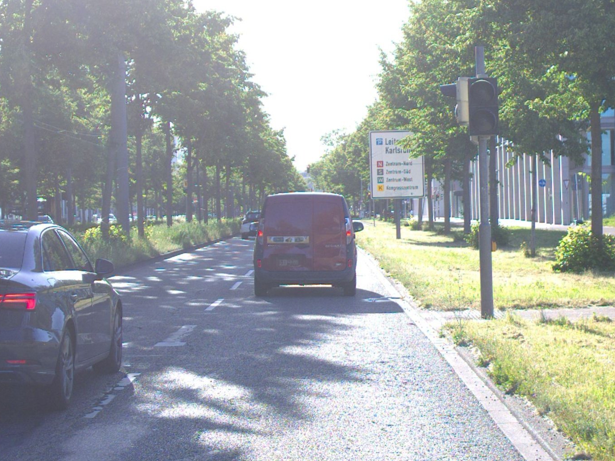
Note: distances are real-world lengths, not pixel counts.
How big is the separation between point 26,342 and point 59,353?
366 millimetres

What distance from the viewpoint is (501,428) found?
10.9 m

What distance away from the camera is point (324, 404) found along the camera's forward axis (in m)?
12.2

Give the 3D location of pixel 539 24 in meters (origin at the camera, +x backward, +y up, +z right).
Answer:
(-31.23, 4.15, 4.71)

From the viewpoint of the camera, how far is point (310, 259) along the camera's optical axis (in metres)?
25.4

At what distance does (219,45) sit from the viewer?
43.4 m

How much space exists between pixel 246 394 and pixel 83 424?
6.78ft

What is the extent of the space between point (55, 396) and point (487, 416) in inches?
125

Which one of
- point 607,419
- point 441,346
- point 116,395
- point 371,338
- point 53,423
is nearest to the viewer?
point 607,419

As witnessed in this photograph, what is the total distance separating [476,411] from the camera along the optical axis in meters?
11.7

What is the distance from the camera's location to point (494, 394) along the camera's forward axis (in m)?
12.8

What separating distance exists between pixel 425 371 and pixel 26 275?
5151 millimetres

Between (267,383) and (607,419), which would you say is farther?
(267,383)

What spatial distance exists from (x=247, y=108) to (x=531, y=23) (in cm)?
4062

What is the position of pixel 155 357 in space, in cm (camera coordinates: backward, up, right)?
(-1623, -132, -159)

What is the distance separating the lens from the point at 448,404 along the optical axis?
40.1 feet

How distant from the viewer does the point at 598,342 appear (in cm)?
1614

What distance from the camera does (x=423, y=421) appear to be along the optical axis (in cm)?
1125

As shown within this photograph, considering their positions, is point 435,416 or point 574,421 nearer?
point 574,421

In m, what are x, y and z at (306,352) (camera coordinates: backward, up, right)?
(-16.63, -1.31, -0.01)

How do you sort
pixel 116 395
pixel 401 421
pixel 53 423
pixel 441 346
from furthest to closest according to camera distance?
pixel 441 346
pixel 116 395
pixel 401 421
pixel 53 423

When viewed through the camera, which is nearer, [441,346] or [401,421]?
[401,421]

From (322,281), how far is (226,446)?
15.3 meters
